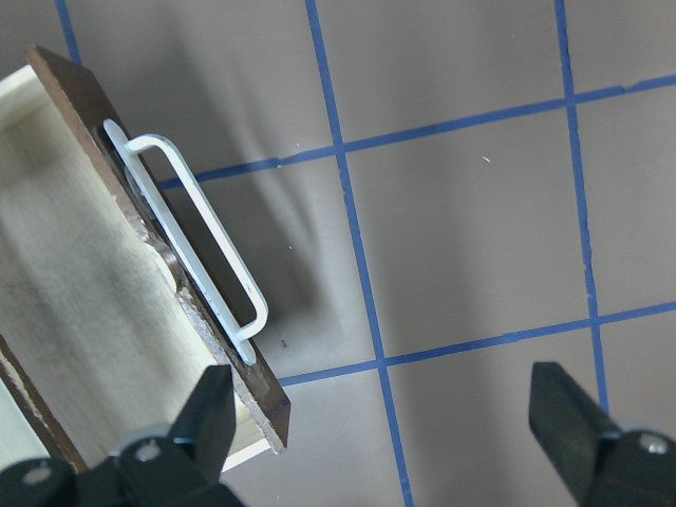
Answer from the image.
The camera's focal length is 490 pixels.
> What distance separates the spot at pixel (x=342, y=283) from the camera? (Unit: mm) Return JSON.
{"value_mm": 529}
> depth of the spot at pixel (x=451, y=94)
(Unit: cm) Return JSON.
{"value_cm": 49.2}
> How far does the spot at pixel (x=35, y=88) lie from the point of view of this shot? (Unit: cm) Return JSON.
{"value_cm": 33.4}
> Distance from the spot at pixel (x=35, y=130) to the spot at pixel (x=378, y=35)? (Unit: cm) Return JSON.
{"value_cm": 31.1}
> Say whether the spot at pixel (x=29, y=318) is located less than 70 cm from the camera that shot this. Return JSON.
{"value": true}
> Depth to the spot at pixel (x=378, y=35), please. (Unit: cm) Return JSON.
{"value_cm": 48.1}
